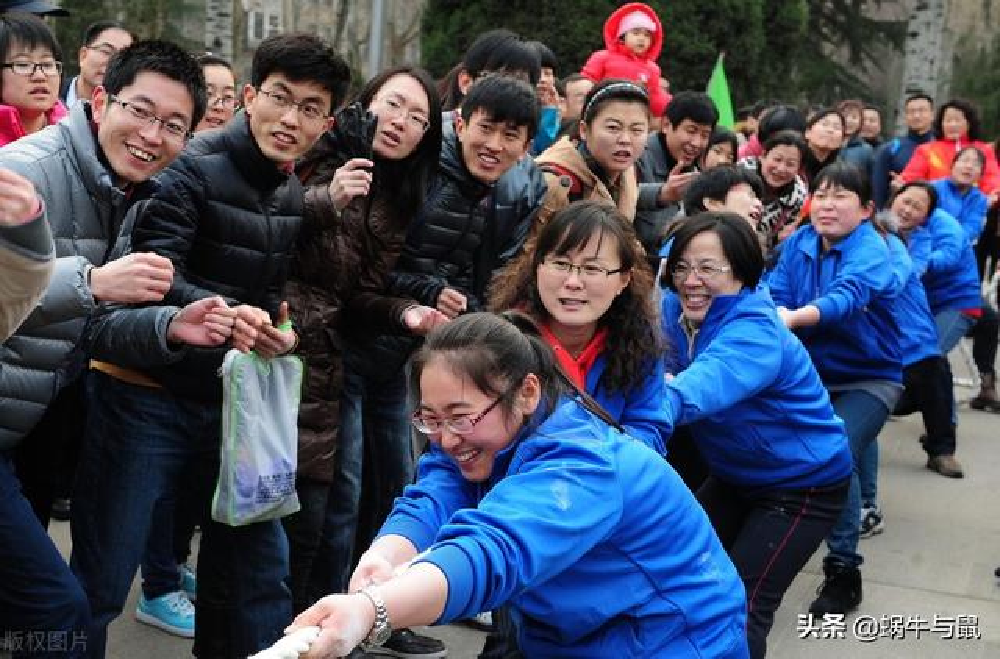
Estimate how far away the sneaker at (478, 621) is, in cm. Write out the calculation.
Edges: (463, 624), (493, 619)
Physical size across the view ≈ 11.0 cm
Apparent size = √((493 − 463)² + (624 − 619)²) = 30 px
Focal length ≈ 1240 px
Depth = focal length × physical size ÷ apparent size = 1240 × 11.0 ÷ 30 = 454.7 cm
